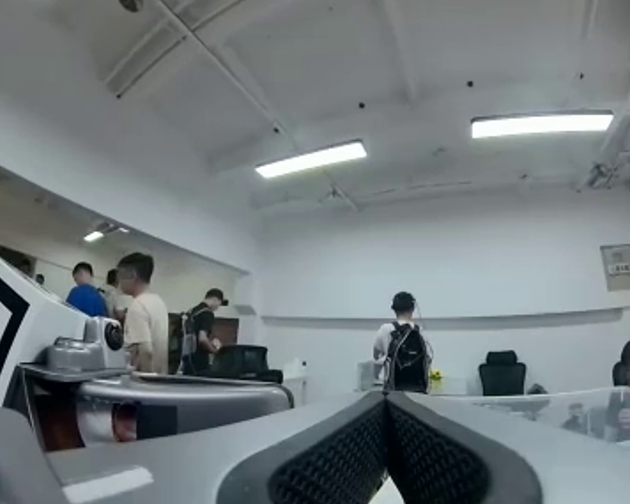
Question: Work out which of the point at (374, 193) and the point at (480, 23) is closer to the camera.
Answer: The point at (480, 23).

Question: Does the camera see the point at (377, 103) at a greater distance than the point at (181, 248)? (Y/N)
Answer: N.

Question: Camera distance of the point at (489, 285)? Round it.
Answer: ~8 feet.

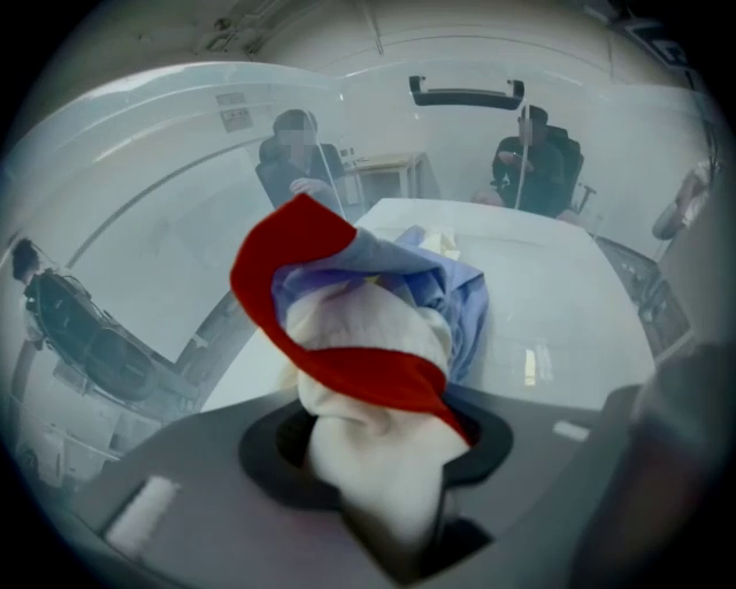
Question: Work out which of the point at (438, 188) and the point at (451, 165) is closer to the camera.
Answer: The point at (451, 165).

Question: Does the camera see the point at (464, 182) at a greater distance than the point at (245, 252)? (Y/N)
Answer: Y.

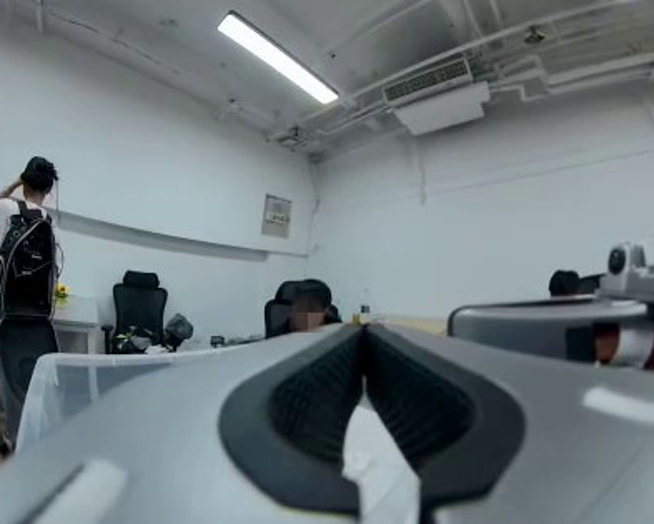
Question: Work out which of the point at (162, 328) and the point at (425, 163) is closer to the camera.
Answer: The point at (162, 328).

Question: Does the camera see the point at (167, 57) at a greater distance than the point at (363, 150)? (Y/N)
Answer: N.

